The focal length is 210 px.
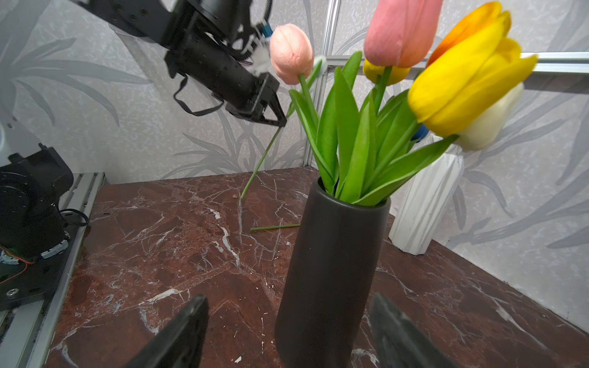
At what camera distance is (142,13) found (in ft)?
0.76

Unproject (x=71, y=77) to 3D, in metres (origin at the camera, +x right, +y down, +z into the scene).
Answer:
(-0.517, -0.245, 0.498)

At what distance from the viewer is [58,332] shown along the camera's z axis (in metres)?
0.25

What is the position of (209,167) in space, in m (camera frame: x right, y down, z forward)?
(-0.282, -0.062, 0.757)

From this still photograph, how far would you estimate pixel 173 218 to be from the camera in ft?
1.52

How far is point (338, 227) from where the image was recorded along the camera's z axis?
165mm

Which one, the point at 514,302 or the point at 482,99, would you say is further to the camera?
the point at 514,302

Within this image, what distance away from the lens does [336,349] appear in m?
0.21

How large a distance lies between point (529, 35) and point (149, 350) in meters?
0.69

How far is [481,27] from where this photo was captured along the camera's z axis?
97 millimetres

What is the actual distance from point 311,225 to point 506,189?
0.53 metres

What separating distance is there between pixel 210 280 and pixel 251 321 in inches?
3.74

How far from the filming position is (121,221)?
0.43 metres

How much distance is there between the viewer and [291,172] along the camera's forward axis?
0.80 meters

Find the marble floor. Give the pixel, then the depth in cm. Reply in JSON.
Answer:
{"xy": [159, 238], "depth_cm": 40.2}

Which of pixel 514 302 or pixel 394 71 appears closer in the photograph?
pixel 394 71

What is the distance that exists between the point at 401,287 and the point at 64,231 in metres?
0.59

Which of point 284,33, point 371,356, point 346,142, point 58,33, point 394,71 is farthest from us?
point 58,33
